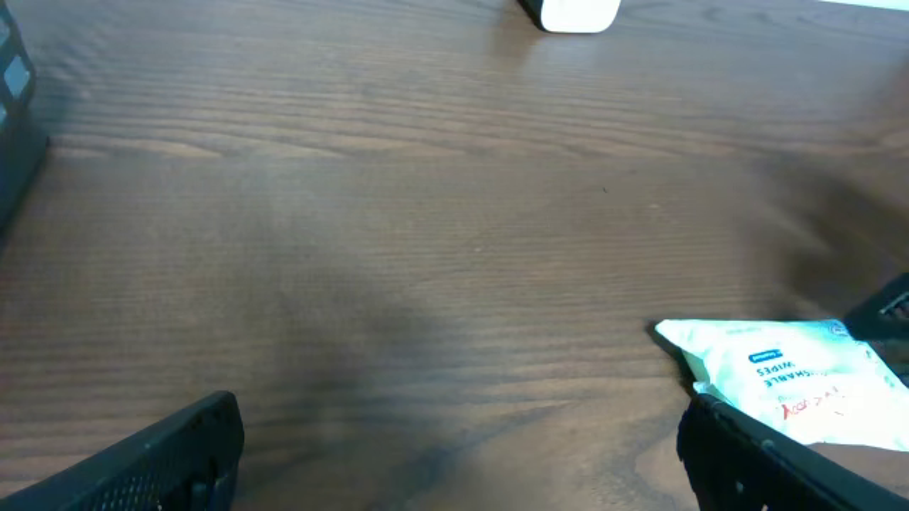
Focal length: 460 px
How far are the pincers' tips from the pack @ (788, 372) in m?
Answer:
0.209
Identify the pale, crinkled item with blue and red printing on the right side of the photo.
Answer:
It is a packet of wipes.
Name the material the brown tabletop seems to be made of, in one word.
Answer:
Wood
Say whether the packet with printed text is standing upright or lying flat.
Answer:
The packet is lying flat on the table.
